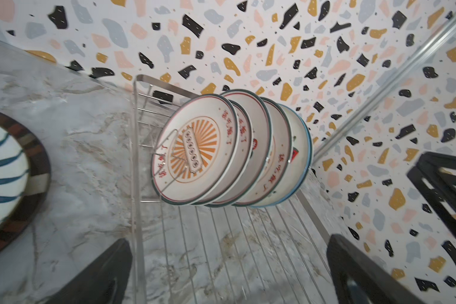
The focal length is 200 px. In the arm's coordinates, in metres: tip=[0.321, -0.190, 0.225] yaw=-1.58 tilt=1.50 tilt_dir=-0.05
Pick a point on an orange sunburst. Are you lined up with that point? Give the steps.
Orange sunburst: at (193, 148)
Spot straight below the gripper: below the picture
Gap right in the picture: about 0.008 m
Gap up in the picture: about 0.220 m
Picture right, in the arm's axes = (cos(yaw), sin(yaw)) = (cos(-1.58), sin(-1.58)) = (-0.009, -1.000)
Picture up, in the arm's axes = (-sin(yaw), cos(yaw)) = (1.000, -0.009)
Move = gap right * picture right + gap up * picture up = 0.008 * (-0.009, -1.000) + 0.220 * (1.000, -0.009) = (0.220, -0.010) m
New position = tip + move = (0.321, -0.190) + (0.220, -0.010) = (0.541, -0.200) m
Distance to move = sqrt(0.220^2 + (-0.010)^2) = 0.220 m
Lined up (within 0.02 m)? 0.220 >= 0.02, so no
